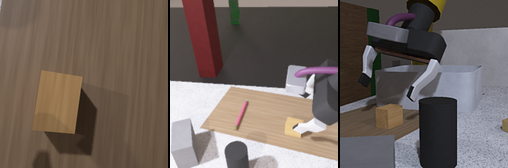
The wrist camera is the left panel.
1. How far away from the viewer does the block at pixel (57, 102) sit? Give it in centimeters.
~11.4 centimeters.
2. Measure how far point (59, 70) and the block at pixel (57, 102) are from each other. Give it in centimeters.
~4.4 centimeters.
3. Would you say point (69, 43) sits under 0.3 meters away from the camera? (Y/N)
Y.
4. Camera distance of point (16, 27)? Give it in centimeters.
~14.6 centimeters.
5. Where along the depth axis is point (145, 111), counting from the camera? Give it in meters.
~0.163 meters.
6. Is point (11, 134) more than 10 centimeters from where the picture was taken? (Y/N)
Y.
